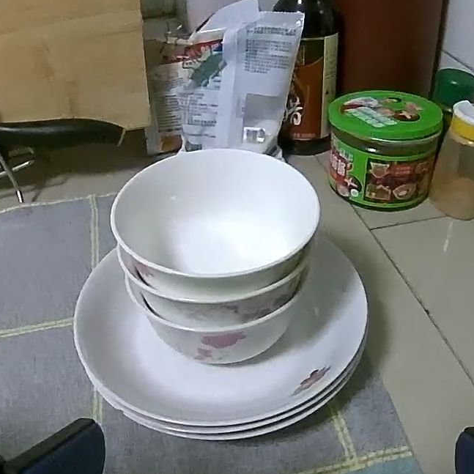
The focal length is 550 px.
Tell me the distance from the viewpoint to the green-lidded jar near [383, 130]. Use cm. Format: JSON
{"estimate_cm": 42.9}
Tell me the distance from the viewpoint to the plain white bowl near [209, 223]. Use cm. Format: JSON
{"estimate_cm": 32.8}
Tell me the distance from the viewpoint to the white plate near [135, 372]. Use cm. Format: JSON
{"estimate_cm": 31.9}
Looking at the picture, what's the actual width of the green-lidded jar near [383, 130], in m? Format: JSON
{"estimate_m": 0.093}
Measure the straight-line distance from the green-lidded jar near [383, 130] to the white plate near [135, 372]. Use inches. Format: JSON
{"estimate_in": 10.8}
